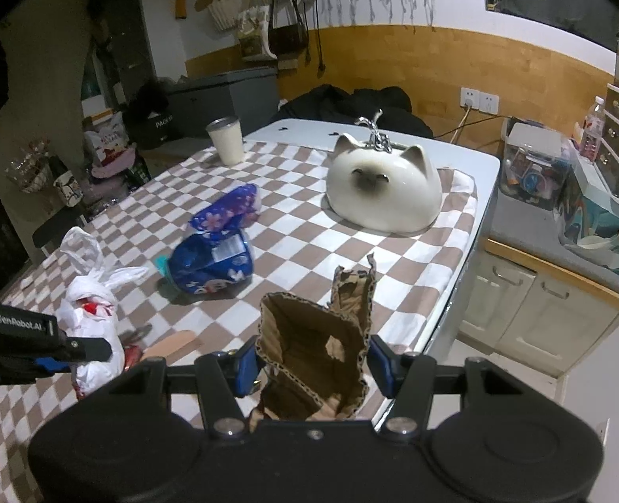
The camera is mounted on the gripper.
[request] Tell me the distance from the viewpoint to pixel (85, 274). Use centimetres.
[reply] 22.6
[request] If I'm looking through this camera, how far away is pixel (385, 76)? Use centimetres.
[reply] 116.9
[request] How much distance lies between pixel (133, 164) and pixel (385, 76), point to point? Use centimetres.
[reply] 191.9
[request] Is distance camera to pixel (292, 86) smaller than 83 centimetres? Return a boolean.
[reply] False
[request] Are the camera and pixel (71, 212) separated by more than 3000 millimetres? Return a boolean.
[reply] False
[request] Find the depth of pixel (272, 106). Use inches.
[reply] 61.3
